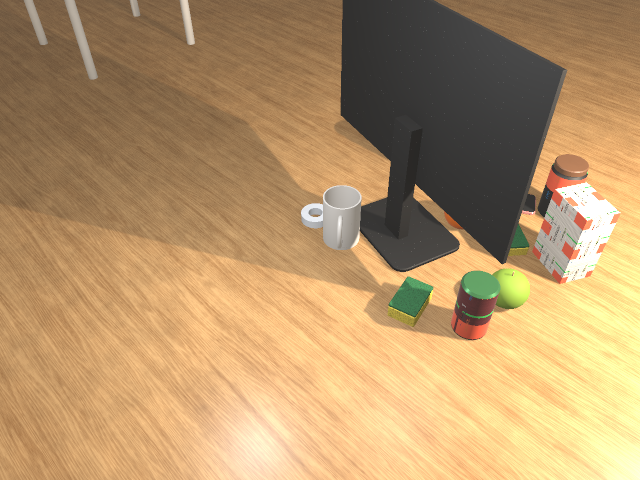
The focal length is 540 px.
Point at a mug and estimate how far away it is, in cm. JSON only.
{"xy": [341, 219], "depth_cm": 109.1}
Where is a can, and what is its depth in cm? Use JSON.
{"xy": [475, 304], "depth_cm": 92.2}
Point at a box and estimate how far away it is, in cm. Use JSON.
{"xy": [574, 232], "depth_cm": 101.4}
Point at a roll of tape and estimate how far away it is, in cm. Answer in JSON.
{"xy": [309, 218], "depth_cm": 121.5}
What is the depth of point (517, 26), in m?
2.05
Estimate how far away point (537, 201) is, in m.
1.28
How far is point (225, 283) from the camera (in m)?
1.10
